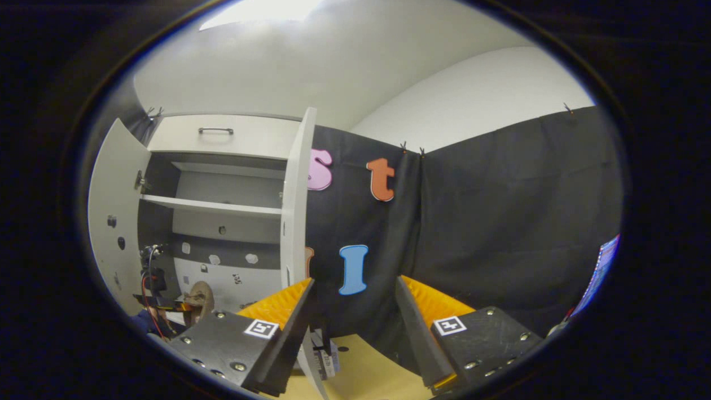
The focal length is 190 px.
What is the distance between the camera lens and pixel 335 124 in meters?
2.294

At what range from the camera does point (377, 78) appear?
143.8 centimetres

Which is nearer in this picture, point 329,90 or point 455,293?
point 455,293

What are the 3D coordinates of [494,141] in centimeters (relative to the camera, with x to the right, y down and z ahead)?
(72.0, -35.1, 68.6)

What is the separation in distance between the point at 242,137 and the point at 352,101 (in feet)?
6.007

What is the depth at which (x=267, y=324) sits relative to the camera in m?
0.062

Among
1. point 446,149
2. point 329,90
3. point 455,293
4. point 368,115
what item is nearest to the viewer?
point 455,293

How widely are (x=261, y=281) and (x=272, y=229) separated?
0.788ft

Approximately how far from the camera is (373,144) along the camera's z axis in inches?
38.35

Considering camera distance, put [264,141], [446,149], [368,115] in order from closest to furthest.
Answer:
[264,141] < [446,149] < [368,115]

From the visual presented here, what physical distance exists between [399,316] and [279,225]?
0.892 m

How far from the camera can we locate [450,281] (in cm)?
70.0

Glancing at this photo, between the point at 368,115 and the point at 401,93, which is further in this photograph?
the point at 368,115

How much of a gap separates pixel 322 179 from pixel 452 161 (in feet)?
2.364

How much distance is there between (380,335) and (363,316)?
24.9 cm

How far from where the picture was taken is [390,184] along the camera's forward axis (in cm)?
94.2

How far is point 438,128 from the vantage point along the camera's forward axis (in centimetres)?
113.5

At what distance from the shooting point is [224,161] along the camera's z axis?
0.380 meters

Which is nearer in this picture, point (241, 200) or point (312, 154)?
point (241, 200)

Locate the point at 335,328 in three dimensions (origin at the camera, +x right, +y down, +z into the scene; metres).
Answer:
(-0.100, 0.740, 0.694)

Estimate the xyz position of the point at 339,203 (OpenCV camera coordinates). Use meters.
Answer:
(-0.072, 0.017, 0.802)

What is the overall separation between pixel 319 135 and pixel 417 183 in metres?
0.634

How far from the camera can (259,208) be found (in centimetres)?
37.1
